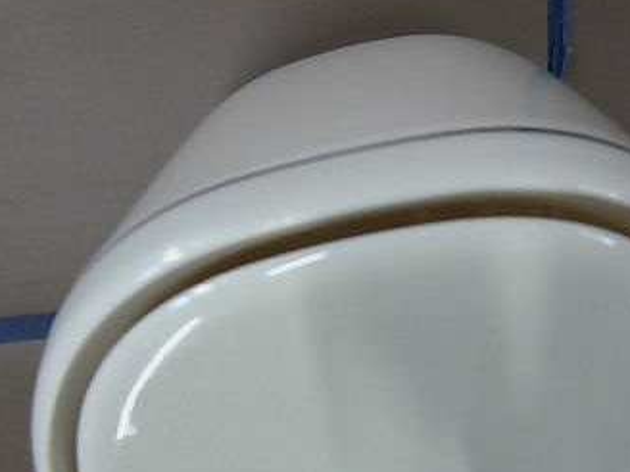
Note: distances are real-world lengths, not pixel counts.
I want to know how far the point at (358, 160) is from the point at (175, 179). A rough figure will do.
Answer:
2 inches.
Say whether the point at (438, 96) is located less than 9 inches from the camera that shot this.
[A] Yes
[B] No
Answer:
[A]
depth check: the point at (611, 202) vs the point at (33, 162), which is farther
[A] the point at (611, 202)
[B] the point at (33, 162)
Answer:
[B]
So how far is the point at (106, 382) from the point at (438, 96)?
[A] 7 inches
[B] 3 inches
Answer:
[B]
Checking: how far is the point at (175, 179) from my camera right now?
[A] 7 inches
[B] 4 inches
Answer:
[A]
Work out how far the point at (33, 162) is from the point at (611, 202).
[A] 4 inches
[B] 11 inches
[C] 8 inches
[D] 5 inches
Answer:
[C]
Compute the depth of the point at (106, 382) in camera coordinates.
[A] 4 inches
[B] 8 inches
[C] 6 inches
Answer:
[C]
